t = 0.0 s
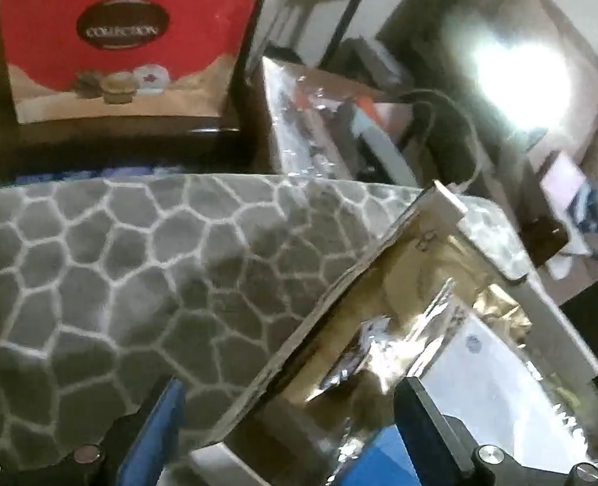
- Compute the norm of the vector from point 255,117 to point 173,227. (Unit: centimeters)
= 38.9
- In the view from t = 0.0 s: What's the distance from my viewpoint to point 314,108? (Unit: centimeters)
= 61.1
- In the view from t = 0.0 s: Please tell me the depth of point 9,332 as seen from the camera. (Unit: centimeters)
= 12.4
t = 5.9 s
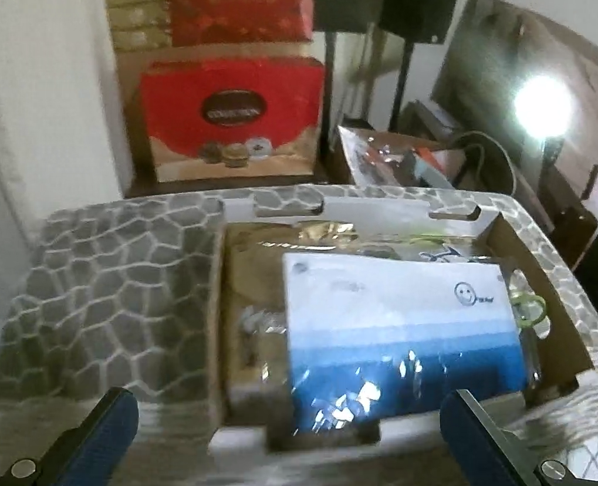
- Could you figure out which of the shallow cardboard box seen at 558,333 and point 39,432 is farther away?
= shallow cardboard box seen at 558,333
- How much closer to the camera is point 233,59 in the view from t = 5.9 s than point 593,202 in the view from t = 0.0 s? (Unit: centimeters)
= 31.6
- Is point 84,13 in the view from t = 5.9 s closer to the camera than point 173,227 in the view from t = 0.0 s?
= no
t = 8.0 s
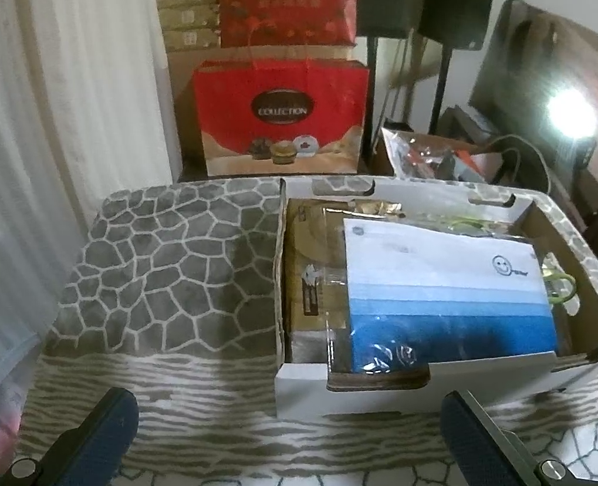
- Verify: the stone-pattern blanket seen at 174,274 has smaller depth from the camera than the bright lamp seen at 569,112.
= yes
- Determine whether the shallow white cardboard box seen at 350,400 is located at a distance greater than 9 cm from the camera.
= yes
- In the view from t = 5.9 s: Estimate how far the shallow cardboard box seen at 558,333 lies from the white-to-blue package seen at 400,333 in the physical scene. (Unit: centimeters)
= 14.0
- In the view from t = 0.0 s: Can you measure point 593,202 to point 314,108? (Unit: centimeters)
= 99.9
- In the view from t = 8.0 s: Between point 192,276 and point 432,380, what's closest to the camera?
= point 432,380
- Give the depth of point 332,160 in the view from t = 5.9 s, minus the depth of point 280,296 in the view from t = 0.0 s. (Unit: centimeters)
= 59.2
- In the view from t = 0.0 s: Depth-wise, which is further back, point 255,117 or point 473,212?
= point 255,117
